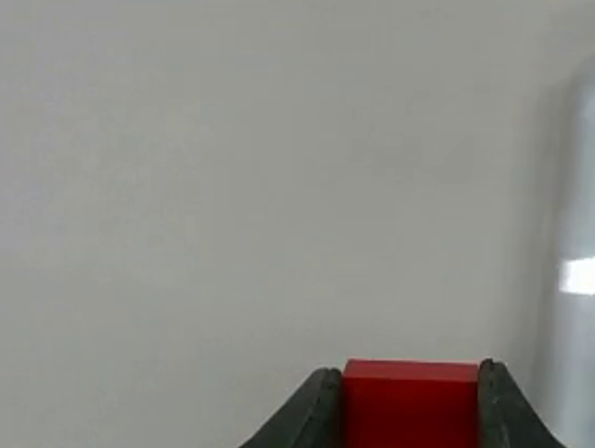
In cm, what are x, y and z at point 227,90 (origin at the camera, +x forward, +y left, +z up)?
(35.3, 2.7, 5.3)

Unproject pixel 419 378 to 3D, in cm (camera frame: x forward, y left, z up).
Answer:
(13.7, -2.0, -2.6)

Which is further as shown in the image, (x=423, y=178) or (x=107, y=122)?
(x=107, y=122)

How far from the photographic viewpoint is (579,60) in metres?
0.309

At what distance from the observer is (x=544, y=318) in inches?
11.80

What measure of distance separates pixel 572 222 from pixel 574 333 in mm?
41

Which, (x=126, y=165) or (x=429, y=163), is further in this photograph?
(x=126, y=165)

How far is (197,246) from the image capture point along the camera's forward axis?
13.78 inches

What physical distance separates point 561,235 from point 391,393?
0.182m

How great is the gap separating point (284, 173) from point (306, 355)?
0.072 metres

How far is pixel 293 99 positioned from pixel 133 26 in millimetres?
77

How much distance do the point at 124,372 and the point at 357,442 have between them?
0.755 feet

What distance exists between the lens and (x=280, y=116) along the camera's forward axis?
34.5 centimetres

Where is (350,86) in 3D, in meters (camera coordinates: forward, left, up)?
(0.337, -0.022, 0.054)

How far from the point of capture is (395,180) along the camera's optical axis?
0.327 metres

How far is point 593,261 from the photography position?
0.960ft

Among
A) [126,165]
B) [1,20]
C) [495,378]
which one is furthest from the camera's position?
[1,20]

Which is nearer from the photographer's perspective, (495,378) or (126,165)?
(495,378)

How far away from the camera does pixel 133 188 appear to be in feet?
1.187

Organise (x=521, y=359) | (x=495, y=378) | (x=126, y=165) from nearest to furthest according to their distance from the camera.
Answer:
1. (x=495, y=378)
2. (x=521, y=359)
3. (x=126, y=165)

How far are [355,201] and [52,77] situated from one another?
0.143 m

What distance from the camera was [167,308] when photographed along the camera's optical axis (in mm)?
351

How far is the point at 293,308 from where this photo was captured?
334 mm
